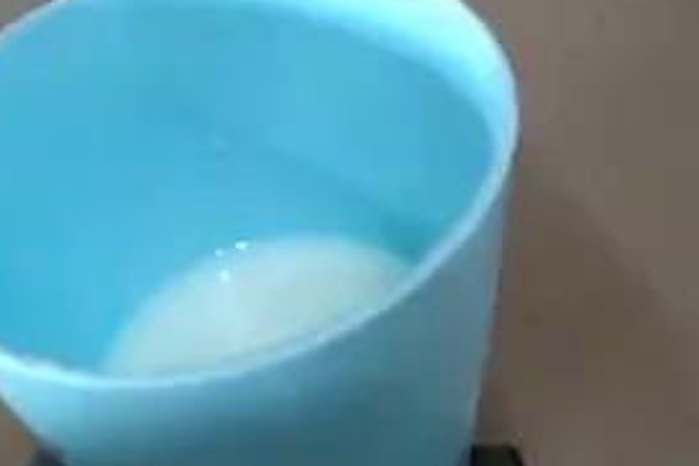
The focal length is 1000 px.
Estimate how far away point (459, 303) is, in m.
0.112
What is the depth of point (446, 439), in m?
0.135
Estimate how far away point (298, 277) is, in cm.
17.5
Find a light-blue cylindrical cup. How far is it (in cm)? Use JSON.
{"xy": [224, 252], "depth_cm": 17.8}
